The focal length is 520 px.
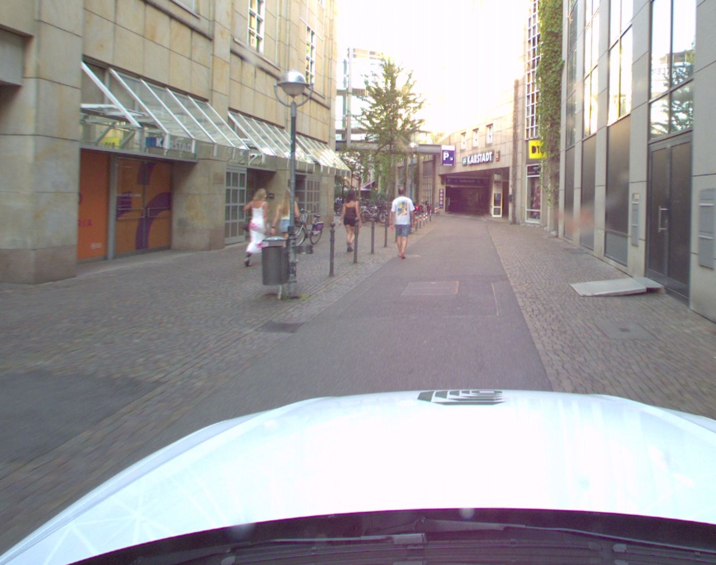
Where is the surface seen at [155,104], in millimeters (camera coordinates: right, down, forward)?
(-4342, -3918, 11894)

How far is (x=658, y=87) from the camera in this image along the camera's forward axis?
7.35 meters

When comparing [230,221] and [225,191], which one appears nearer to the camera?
[225,191]

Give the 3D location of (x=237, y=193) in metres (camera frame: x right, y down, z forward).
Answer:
(-3.49, -2.76, 16.34)

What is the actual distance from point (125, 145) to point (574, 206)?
12265 mm

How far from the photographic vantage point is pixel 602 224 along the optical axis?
11.2 m

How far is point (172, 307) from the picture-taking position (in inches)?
306

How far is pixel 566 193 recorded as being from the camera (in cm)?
1654

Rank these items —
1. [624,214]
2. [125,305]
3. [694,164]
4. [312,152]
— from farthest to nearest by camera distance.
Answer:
1. [312,152]
2. [624,214]
3. [125,305]
4. [694,164]

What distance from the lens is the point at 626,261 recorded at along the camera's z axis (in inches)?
360

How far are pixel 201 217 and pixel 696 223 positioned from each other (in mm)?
11762

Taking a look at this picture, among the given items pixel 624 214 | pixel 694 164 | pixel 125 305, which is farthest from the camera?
pixel 624 214

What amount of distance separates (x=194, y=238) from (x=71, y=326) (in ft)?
25.6

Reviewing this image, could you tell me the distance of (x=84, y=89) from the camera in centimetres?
1008

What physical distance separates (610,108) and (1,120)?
450 inches

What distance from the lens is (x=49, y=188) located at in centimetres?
933

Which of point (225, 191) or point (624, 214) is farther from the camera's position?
point (225, 191)

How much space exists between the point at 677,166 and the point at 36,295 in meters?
9.44

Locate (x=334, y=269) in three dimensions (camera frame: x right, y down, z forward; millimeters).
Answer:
(-390, -309, 10646)

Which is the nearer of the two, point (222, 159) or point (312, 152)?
point (222, 159)

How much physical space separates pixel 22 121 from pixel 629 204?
10.4 metres

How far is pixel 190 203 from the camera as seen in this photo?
563 inches

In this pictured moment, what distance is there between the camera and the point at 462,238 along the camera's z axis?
18.5 metres
